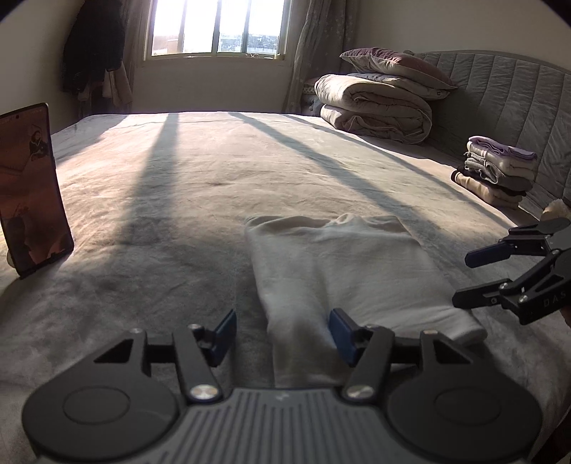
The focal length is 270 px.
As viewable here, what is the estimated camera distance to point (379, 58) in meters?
1.026

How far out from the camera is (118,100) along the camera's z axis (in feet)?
5.878

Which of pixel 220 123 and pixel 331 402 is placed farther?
pixel 220 123

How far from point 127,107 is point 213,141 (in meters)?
2.086

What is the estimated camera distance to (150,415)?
1.86 inches

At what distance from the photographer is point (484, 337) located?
149 millimetres

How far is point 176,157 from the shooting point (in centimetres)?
49.0

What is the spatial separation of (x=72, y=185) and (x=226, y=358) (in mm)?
424

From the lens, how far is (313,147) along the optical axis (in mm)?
699

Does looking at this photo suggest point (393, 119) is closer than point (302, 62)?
Yes

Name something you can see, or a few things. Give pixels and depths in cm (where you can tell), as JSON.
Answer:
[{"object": "headboard", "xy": [507, 93]}, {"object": "pillow", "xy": [397, 64], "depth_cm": 90.8}, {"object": "phone", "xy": [30, 189]}, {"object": "folded white garment", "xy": [343, 271], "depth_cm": 20.5}]

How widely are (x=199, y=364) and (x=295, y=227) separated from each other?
0.184m

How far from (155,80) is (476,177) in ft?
8.595

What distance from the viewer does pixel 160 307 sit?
174 millimetres

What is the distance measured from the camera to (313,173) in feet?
1.578

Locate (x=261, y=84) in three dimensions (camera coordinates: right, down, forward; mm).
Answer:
(-200, -1600, 2200)

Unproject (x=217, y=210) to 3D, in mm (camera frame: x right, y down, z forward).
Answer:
(-75, -47, 303)

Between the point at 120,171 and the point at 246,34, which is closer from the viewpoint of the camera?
the point at 120,171
